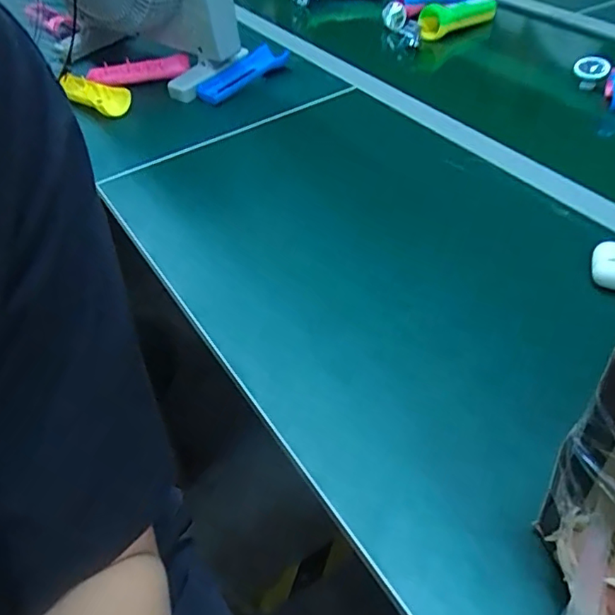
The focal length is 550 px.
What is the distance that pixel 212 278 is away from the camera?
1.830 ft

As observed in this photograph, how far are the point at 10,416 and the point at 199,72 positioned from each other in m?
0.724

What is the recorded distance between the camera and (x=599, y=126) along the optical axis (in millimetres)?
800

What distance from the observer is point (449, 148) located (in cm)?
70.9

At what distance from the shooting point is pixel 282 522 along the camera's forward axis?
1.077 metres

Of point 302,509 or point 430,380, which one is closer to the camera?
point 430,380

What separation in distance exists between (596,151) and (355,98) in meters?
0.377

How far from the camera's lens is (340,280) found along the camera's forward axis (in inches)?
21.78

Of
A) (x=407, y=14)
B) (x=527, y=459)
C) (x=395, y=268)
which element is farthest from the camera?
(x=407, y=14)

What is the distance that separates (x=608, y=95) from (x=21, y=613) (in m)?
0.913

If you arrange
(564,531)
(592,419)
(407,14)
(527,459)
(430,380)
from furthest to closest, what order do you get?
(407,14), (430,380), (527,459), (564,531), (592,419)

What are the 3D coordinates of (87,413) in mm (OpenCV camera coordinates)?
(-106, 51, 265)

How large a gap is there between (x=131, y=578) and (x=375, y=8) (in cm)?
110.6

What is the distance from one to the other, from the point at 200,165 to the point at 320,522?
2.276 ft

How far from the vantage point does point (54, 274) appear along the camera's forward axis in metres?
0.219

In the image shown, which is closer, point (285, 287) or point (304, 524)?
point (285, 287)

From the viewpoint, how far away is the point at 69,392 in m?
0.250

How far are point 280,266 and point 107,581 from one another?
0.351m

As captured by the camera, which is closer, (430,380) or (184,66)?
(430,380)

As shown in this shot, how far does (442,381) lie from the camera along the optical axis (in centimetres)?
44.4

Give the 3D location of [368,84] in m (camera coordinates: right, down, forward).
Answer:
(0.095, -0.347, 0.857)

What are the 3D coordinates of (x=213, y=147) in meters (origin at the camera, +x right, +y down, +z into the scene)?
(-0.132, -0.226, 0.779)

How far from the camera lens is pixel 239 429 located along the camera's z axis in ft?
3.553
